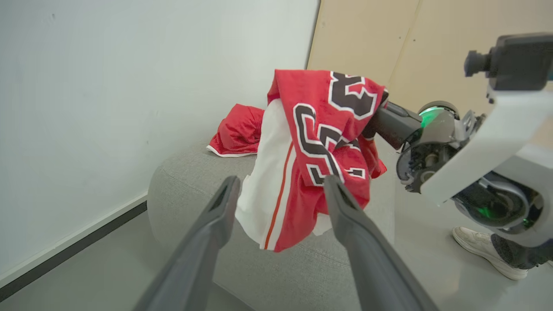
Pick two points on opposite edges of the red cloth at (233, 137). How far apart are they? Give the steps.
Physical size ≈ 12.6 cm
Endpoints: (230, 156), (241, 104)
Size in the image = √((241 − 230)² + (156 − 104)²) = 53 px
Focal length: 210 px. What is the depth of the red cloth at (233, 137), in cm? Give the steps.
Distance from the camera = focal length × physical size / size in the image = 210 × 12.6 / 53 = 49.9 cm
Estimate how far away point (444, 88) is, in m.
1.31
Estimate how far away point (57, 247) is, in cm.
52.4
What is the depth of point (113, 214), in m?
0.65
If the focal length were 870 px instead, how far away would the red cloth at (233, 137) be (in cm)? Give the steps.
Distance from the camera = focal length × physical size / size in the image = 870 × 12.6 / 53 = 206.8 cm
